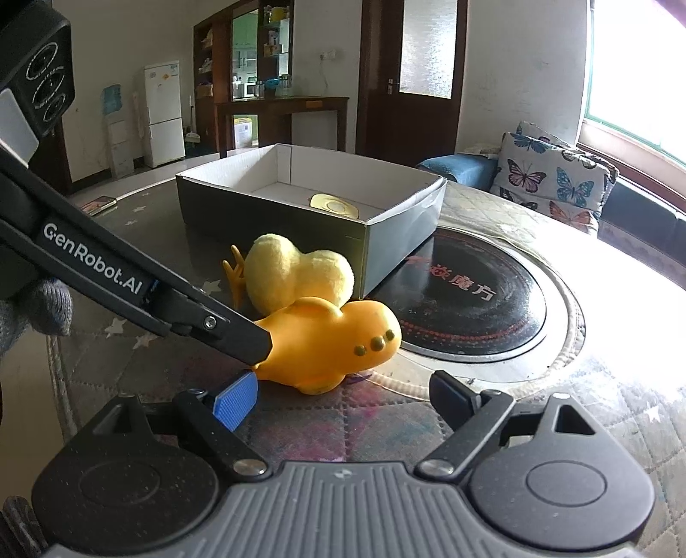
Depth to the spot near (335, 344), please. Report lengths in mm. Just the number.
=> 169
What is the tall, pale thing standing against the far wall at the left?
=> It looks like a white refrigerator.
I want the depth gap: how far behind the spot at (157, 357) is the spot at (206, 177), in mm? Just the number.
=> 172
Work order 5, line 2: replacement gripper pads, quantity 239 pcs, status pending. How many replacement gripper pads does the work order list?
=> The work order lists 239 pcs of replacement gripper pads.
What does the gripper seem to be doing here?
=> Picking up a small toy
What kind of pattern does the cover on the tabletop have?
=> Quilted, with pale stars
